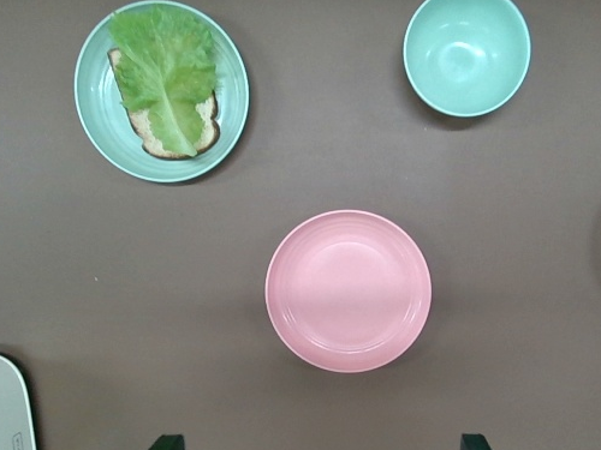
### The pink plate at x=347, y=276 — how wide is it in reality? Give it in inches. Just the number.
7.7

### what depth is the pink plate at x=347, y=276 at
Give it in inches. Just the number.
22.6

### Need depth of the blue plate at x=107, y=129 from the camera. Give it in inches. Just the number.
21.4

